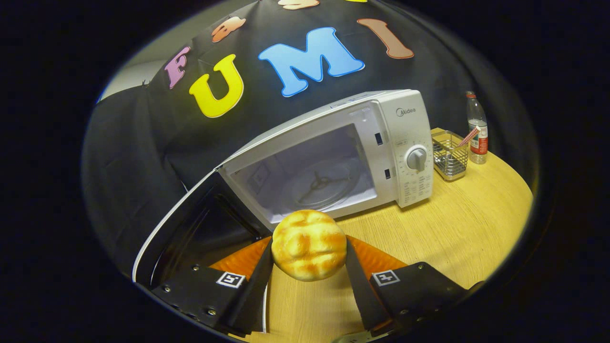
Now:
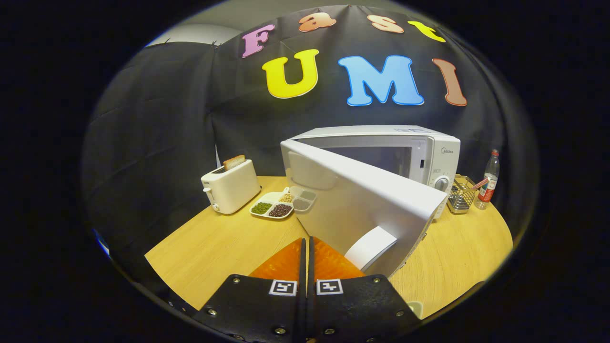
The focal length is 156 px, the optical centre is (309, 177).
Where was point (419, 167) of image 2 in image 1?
[377, 145]
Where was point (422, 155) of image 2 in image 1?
[374, 128]
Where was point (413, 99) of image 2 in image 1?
[352, 65]
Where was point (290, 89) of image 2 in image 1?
[222, 104]
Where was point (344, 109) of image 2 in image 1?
[283, 103]
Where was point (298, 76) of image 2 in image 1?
[224, 88]
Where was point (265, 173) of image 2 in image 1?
hidden
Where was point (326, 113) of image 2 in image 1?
[265, 115]
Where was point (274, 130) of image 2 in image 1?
[226, 150]
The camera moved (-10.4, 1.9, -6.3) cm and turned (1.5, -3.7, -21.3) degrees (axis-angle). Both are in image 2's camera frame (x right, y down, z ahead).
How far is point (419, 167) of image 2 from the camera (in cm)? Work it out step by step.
Match in image 1: (377, 145)
Lens distortion: too large to triangulate
Depth ≈ 27.4 cm
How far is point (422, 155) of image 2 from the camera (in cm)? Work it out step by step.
Match in image 1: (374, 128)
Lens distortion: too large to triangulate
Depth ≈ 26.0 cm
